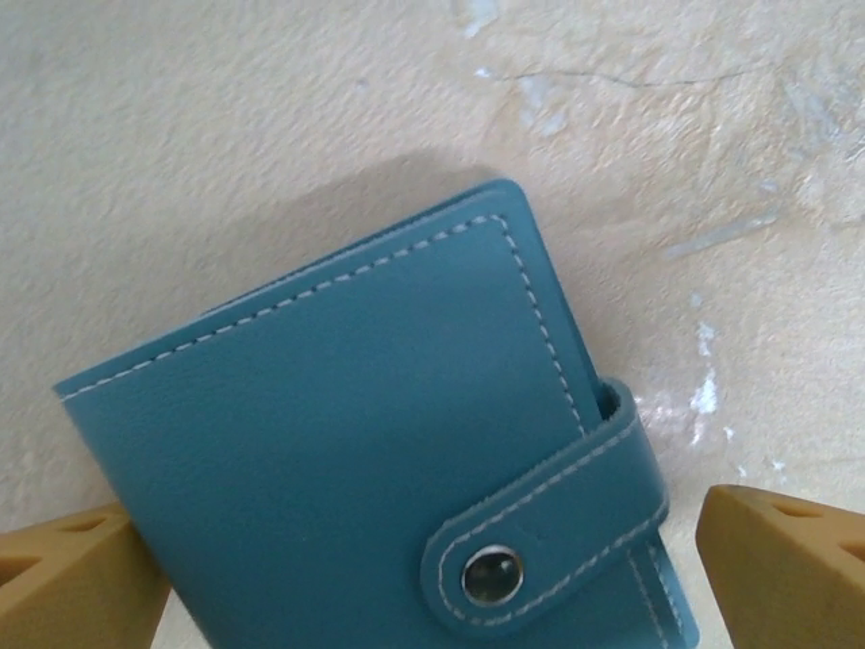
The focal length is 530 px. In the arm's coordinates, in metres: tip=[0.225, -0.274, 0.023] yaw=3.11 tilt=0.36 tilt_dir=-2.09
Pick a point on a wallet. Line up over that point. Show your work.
Wallet: pixel (352, 446)
Going straight down, the gripper lands at: (431, 513)
Offset right in the picture ≈ -0.015 m
Offset up in the picture ≈ 0.019 m
Picture right, in the arm's axes = (cos(yaw), sin(yaw)) = (cos(3.11), sin(3.11)) = (-1.000, 0.032)
Picture up, in the arm's axes = (-sin(yaw), cos(yaw)) = (-0.032, -1.000)
Move = offset right * picture right + offset up * picture up = -0.015 * (-1.000, 0.032) + 0.019 * (-0.032, -1.000) = (0.014, -0.019) m
New position = tip + move = (0.225, -0.274) + (0.014, -0.019) = (0.239, -0.293) m
Length of the move = sqrt(0.014^2 + (-0.019)^2) = 0.024 m
Lined up to begin with (within 0.02 m)? 0.024 >= 0.02, so no
